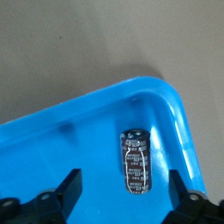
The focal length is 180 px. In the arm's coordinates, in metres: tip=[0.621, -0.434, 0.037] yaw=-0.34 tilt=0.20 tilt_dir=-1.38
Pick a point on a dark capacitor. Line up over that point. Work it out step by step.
Dark capacitor: at (136, 161)
Going straight down, the gripper lands at: (124, 172)
Offset right in the picture ≈ 0.011 m
Offset up in the picture ≈ 0.013 m
Picture right, in the arm's axes = (cos(yaw), sin(yaw)) = (cos(-0.34), sin(-0.34)) = (0.943, -0.333)
Picture up, in the arm's axes = (-sin(yaw), cos(yaw)) = (0.333, 0.943)
Move = offset right × picture right + offset up × picture up = 0.011 × (0.943, -0.333) + 0.013 × (0.333, 0.943) = (0.015, 0.009) m
Target = tip + move = (0.621, -0.434) + (0.015, 0.009) = (0.636, -0.425) m
Distance to move = √(0.015² + 0.009²) = 0.017 m
Lined up before moving (within 0.02 m)? 0.017 < 0.02, so yes
